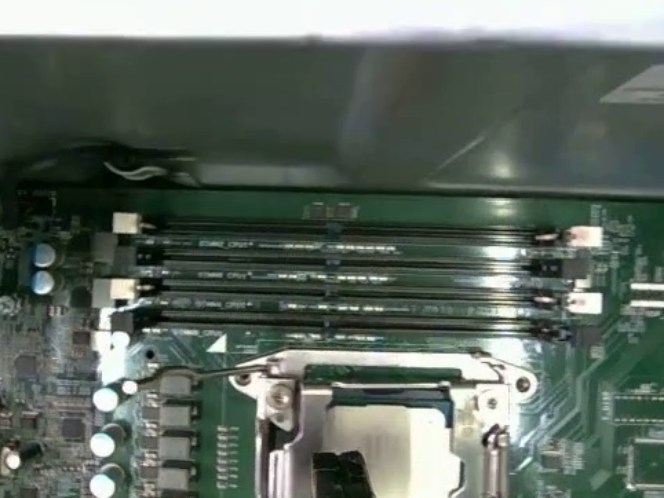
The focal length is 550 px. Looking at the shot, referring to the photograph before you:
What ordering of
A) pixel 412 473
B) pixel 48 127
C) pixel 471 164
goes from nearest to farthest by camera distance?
pixel 48 127 < pixel 471 164 < pixel 412 473

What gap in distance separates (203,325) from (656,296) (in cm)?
15.4

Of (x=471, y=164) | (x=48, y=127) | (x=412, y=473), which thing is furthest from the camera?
(x=412, y=473)

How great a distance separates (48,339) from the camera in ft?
0.591

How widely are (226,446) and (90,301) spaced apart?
68 mm

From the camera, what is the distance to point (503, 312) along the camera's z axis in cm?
18.5

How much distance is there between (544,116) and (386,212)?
0.286 feet

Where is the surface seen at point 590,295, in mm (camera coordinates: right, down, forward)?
(79, 14, 170)

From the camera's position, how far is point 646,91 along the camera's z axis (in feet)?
0.282

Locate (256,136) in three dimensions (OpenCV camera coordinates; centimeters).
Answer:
(-1.8, -2.6, 12.8)

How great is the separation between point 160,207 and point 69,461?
3.64 inches

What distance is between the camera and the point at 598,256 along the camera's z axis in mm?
190

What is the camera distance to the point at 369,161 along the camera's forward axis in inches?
5.82

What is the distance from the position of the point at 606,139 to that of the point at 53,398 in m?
0.181

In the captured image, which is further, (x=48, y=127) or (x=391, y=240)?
(x=391, y=240)

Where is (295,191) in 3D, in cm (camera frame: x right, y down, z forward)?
(-1.3, -1.9, 18.6)

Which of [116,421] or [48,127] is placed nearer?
[48,127]

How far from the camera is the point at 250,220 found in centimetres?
18.4

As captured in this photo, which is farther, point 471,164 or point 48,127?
point 471,164

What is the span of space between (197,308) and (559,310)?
118 millimetres

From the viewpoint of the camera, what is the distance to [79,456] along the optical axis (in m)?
0.179

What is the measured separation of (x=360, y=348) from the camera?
0.603 feet

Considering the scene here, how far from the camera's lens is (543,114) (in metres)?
0.101
